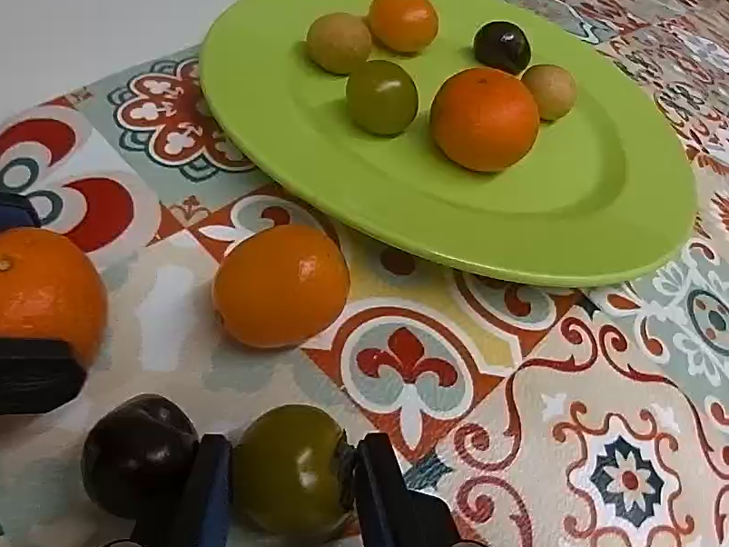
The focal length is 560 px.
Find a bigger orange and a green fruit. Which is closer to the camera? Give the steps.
Bigger orange: at (25, 282), depth ≈ 10.5 cm
Green fruit: at (379, 89), depth ≈ 18.9 cm
Depths: 10.5 < 18.9
Closer to the camera: bigger orange
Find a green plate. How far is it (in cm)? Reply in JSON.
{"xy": [601, 200], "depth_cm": 19.4}
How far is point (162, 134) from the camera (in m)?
0.20
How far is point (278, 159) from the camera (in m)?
0.17
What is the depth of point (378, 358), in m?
0.15
